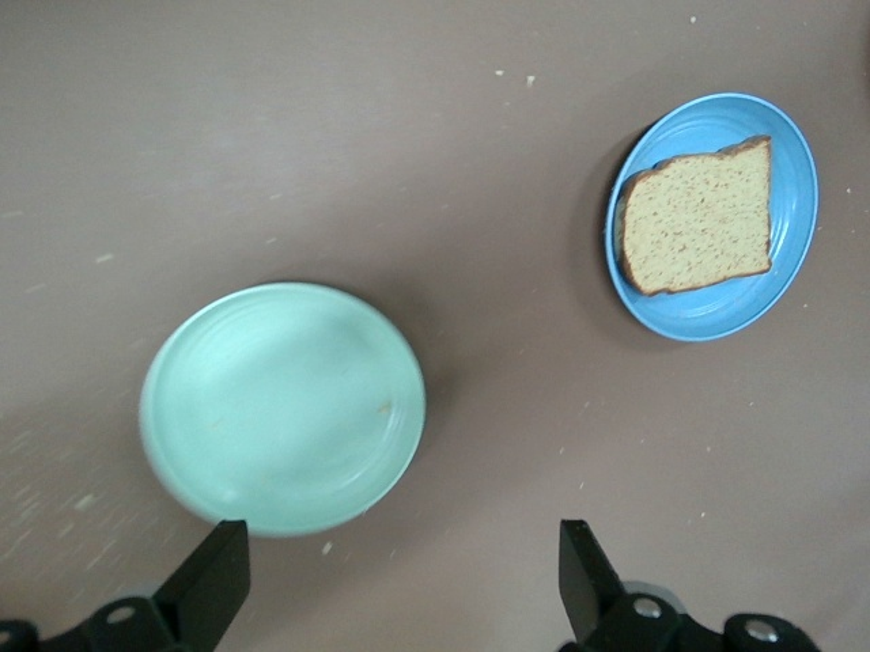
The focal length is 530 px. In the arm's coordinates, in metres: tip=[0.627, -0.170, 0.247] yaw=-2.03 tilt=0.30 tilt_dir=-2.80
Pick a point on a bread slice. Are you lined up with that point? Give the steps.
Bread slice: pixel (693, 213)
Where the gripper would land: (354, 323)
Offset right in the picture ≈ 0.280 m
Offset up in the picture ≈ 0.072 m
Picture right, in the arm's axes = (cos(yaw), sin(yaw)) = (cos(-2.03), sin(-2.03)) = (-0.443, -0.896)
Picture up, in the arm's axes = (-sin(yaw), cos(yaw)) = (0.896, -0.443)
Move = offset right · picture right + offset up · picture up = 0.280 · (-0.443, -0.896) + 0.072 · (0.896, -0.443) = (-0.060, -0.283) m
Target = tip + move = (0.627, -0.170) + (-0.060, -0.283) = (0.567, -0.453) m
Length of the move = √((-0.060)² + (-0.283)²) = 0.289 m
Lined up (within 0.02 m)? 0.289 ≥ 0.02, so no
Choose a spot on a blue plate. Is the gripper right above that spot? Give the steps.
Blue plate: pixel (711, 122)
Where the gripper would land: (354, 323)
Offset right in the picture ≈ 0.298 m
Offset up in the picture ≈ 0.143 m
Picture right, in the arm's axes = (cos(yaw), sin(yaw)) = (cos(-2.03), sin(-2.03)) = (-0.443, -0.896)
Picture up, in the arm's axes = (-sin(yaw), cos(yaw)) = (0.896, -0.443)
Move = offset right · picture right + offset up · picture up = 0.298 · (-0.443, -0.896) + 0.143 · (0.896, -0.443) = (-0.004, -0.330) m
Target = tip + move = (0.627, -0.170) + (-0.004, -0.330) = (0.623, -0.500) m
Length of the move = √((-0.004)² + (-0.330)²) = 0.330 m
Lined up (within 0.02 m)? 0.330 ≥ 0.02, so no
